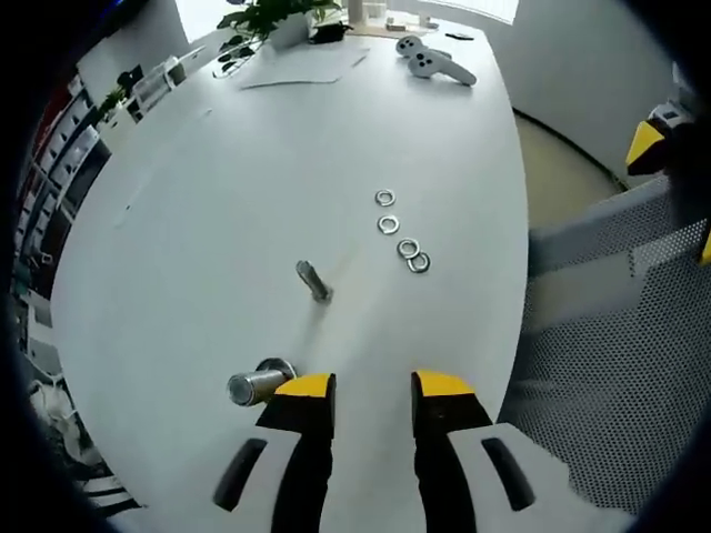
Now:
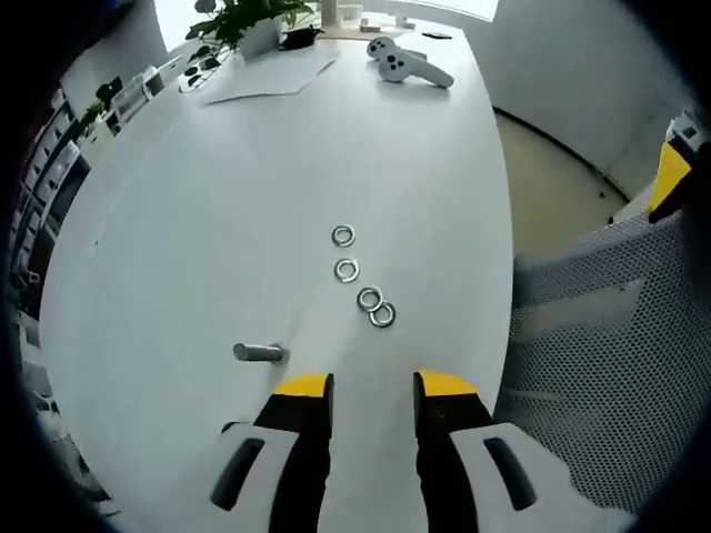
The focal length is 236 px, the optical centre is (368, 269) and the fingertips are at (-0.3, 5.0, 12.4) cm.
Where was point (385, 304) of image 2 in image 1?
[421, 253]
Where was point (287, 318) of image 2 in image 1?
[330, 266]
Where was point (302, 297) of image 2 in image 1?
[347, 245]
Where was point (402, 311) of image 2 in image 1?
[435, 261]
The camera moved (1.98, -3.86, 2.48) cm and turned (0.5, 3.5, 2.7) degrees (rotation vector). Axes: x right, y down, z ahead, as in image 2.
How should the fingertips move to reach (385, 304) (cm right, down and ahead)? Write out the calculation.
Match in image 1: (421, 253)
Lens distortion: small
Corrected for the turn = (421, 253) rotated by (-0.5, -3.5, -2.7) degrees = (405, 253)
Disparity in y = 253 − 304 = -51 px
Pixels from centre = 253 − 269 = -16 px
Depth = (focal length × move down − pixels from centre × move ahead) ÷ disparity = (236 × (-3.86) − (-16) × 2.48) ÷ (-51) = (-910.96 − (-39.68)) ÷ (-51) = -871.28 ÷ (-51) = 17.1 cm
Right of the camera = (x − centre x) × depth ÷ focal length = (385 − 368) × 17.1 ÷ 236 = 1.2 cm
Down from the camera = (y − centre y) × depth ÷ focal length = (304 − 269) × 17.1 ÷ 236 = 2.5 cm
From the fingertips = (right, down, depth) − fingertips = (1.2, 2.5, 17.1) − (-0.3, 5.0, 12.4) = (1.5, -2.5, 4.7) cm
Between the fingers? no
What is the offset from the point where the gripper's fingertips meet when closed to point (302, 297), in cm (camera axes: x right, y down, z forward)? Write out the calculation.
Match in image 1: (347, 245)
Lens distortion: small
Corrected for the turn = (347, 245) rotated by (-0.5, -3.5, -2.7) degrees = (331, 248)
Disparity in y = 248 − 297 = -49 px
Pixels from centre = 248 − 269 = -21 px
Depth = (focal length × move down − pixels from centre × move ahead) ÷ disparity = (236 × (-3.86) − (-21) × 2.48) ÷ (-49) = (-910.96 − (-52.08)) ÷ (-49) = -858.88 ÷ (-49) = 17.5 cm
Right of the camera ≈ -5.1 cm
Down from the camera ≈ 2.1 cm
From the fingertips = (right, down, depth) − fingertips = (-5.1, 2.1, 17.5) − (-0.3, 5.0, 12.4) = (-4.8, -2.9, 5.1) cm
Between the fingers? no
